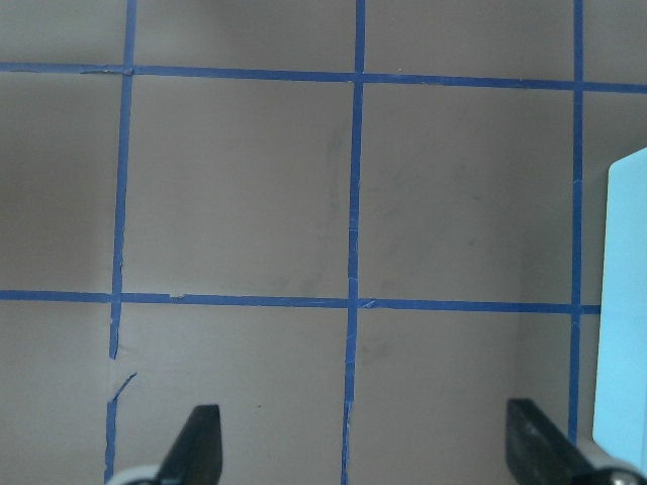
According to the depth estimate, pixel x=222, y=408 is 485 millimeters from the camera.
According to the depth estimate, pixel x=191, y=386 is 485 millimeters from the camera.
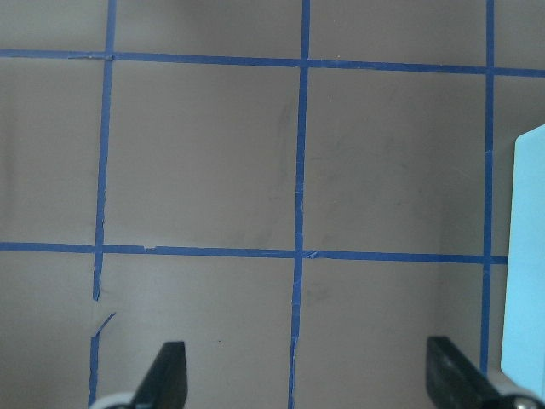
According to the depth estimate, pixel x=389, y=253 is 493 millimeters from the camera.
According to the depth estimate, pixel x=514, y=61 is 500 millimeters from the camera.
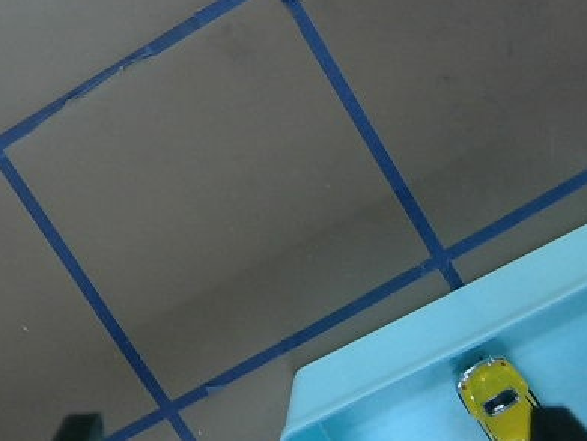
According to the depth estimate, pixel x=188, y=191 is 510 millimeters from the camera.
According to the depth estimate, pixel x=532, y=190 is 509 millimeters from the camera.
